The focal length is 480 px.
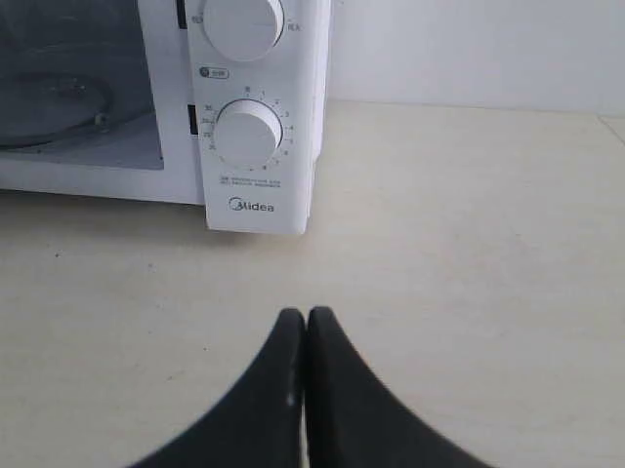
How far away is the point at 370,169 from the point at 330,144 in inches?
2.59

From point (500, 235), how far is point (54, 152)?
0.391 meters

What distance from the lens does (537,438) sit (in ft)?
0.878

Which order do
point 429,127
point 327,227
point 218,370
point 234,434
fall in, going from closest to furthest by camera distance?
1. point 234,434
2. point 218,370
3. point 327,227
4. point 429,127

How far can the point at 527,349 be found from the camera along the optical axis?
1.043 ft

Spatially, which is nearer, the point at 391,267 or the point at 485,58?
the point at 391,267

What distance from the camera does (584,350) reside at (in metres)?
0.319

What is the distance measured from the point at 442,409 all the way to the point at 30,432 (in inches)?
8.97

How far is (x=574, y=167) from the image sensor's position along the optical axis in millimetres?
522

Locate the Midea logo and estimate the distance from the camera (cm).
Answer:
(251,207), 37.0 cm

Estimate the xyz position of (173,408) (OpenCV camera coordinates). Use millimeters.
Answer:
(-78, 110, 275)

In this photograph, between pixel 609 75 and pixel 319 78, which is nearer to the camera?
pixel 319 78

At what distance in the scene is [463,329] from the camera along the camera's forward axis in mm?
330

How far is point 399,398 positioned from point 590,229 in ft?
0.856

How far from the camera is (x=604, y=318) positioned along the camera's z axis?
0.343 metres

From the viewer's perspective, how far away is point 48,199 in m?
0.438

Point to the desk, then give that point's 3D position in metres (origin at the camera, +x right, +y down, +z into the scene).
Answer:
[459, 235], at (0.128, 0.018, 0.416)

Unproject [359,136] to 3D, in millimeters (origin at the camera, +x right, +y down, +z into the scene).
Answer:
(58, -92, 567)

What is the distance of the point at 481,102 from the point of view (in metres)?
0.636
